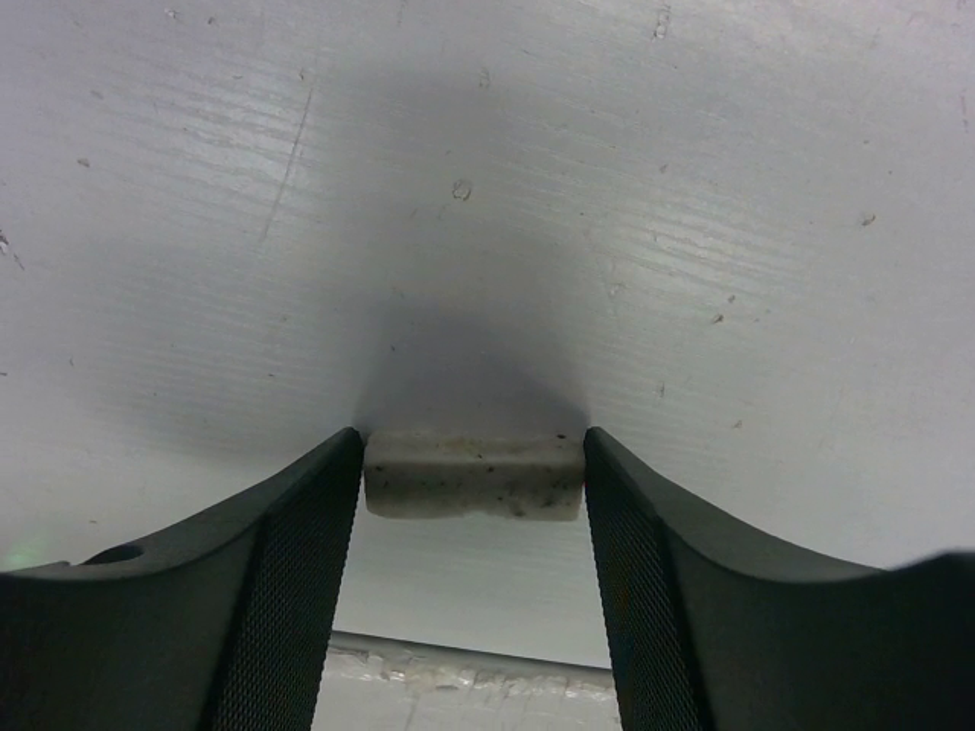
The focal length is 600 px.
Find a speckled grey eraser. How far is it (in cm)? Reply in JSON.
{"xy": [476, 475], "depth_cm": 14.1}
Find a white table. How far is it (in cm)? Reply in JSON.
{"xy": [687, 183], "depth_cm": 12.0}
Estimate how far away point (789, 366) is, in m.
0.14
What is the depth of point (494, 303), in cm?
13.2
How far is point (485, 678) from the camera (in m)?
0.20
